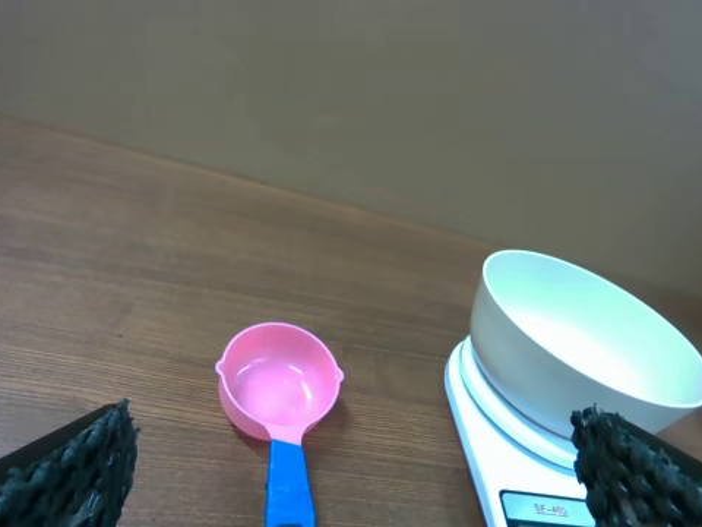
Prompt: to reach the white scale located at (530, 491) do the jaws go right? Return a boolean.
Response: True

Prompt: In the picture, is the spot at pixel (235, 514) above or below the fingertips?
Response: Below

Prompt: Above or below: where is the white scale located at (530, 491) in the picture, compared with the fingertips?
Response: Below

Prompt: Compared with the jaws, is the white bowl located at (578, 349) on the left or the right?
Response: right

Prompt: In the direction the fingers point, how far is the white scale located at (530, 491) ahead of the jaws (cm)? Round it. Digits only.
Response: 13

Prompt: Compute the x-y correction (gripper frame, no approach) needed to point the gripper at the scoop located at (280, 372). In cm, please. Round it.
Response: 6 to the left / 14 down

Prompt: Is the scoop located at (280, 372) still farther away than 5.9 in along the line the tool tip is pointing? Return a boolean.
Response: True

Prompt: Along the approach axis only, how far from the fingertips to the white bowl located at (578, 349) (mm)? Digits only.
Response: 260

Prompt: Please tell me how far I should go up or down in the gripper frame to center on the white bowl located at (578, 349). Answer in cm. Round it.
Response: 17 down

